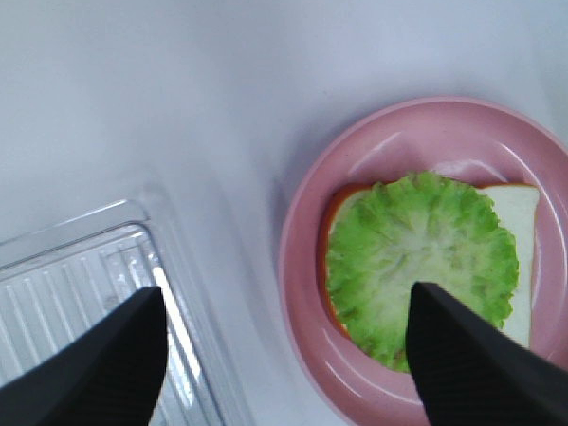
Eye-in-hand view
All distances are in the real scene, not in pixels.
distance from the point at (507,225) to the point at (134,127): 23 cm
depth of the point at (480,52): 31 cm
range the point at (480,52) to the point at (410,76): 5 cm
direct distance the point at (536,374)–the point at (429,234): 20 cm
depth to the point at (134,127): 28 cm
the point at (410,76) observed depth: 30 cm
range to the point at (467,53): 30 cm
